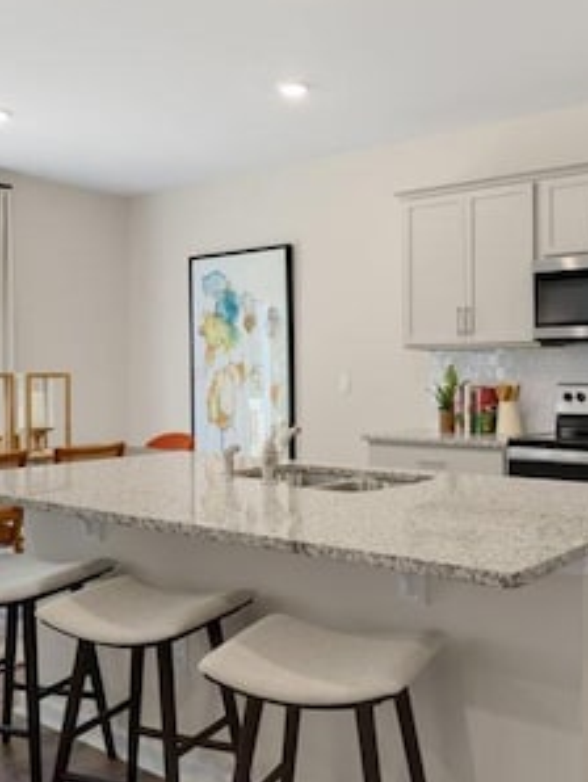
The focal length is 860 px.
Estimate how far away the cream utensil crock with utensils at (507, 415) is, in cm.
464.8
